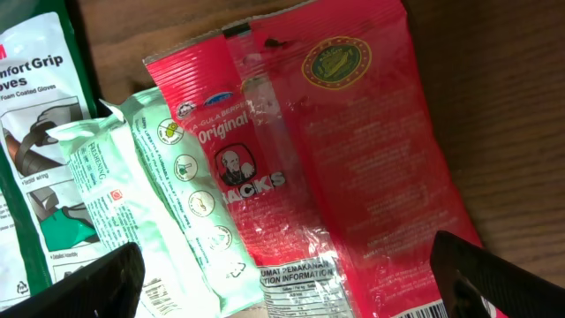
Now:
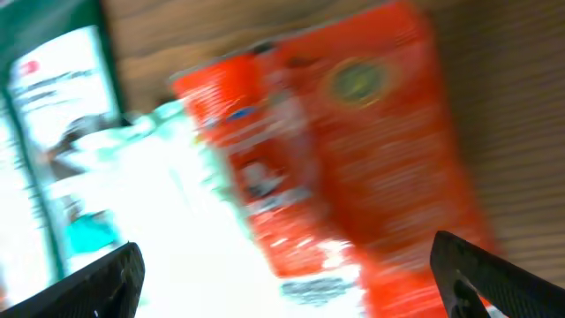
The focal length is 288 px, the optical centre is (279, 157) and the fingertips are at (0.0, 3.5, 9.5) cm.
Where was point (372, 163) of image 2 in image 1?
[352, 146]
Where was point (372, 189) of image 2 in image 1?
[353, 172]
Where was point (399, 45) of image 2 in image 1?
[378, 24]
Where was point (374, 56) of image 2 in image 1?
[353, 36]
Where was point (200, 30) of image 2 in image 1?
[173, 13]
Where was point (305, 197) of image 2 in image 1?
[284, 183]
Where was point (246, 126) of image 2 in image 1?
[222, 111]
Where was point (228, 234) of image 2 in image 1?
[205, 225]
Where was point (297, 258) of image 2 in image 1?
[275, 246]
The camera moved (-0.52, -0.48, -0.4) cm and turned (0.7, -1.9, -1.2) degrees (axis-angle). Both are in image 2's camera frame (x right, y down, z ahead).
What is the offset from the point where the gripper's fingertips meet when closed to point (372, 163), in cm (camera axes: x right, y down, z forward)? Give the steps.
In image 1: (352, 146)
Lens distortion: small
Corrected for the turn = (352, 146) rotated by (-0.7, 1.9, 1.2) degrees = (362, 151)
Disparity in y = 151 - 163 = -12 px
Pixels from centre = 151 - 157 = -6 px
Depth = (focal length * move down - pixels from centre * move ahead) / disparity = (288 * (-0.48) - (-6) * (-0.4)) / (-12) = (-138.24 - 2.4) / (-12) = -140.64 / (-12) = 11.7 cm
Right of the camera = (x - centre x) * depth / focal length = (372 - 279) * 11.7 / 288 = 3.8 cm
Down from the camera = (y - centre y) * depth / focal length = (163 - 157) * 11.7 / 288 = 0.2 cm
Offset = (right, down, depth) - fingertips = (3.8, 0.2, 11.7) - (0.0, 3.5, 9.5) = (3.8, -3.3, 2.2) cm
Between the fingers? no
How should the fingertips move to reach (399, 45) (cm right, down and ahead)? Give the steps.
In image 1: (378, 24)
Lens distortion: small
Corrected for the turn = (378, 24) rotated by (-0.7, 1.9, 1.2) degrees = (391, 29)
Disparity in y = 29 - 45 = -16 px
Pixels from centre = 29 - 157 = -128 px
Depth = (focal length * move down - pixels from centre * move ahead) / disparity = (288 * (-0.48) - (-128) * (-0.4)) / (-16) = (-138.24 - 51.2) / (-16) = -189.44 / (-16) = 11.8 cm
Right of the camera = (x - centre x) * depth / focal length = (399 - 279) * 11.8 / 288 = 4.9 cm
Down from the camera = (y - centre y) * depth / focal length = (45 - 157) * 11.8 / 288 = -4.6 cm
Offset = (right, down, depth) - fingertips = (4.9, -4.6, 11.8) - (0.0, 3.5, 9.5) = (4.9, -8.1, 2.3) cm
Between the fingers? no
